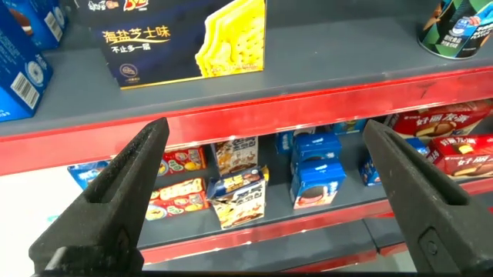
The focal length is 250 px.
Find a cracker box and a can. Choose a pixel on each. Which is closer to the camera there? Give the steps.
Cracker box: pixel (172, 41), depth ≈ 24.4 cm
Can: pixel (454, 35), depth ≈ 28.5 cm
Comparison: 24.4 < 28.5
Closer: cracker box
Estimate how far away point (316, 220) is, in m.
0.597
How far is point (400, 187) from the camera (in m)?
0.096
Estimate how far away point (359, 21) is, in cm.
35.2
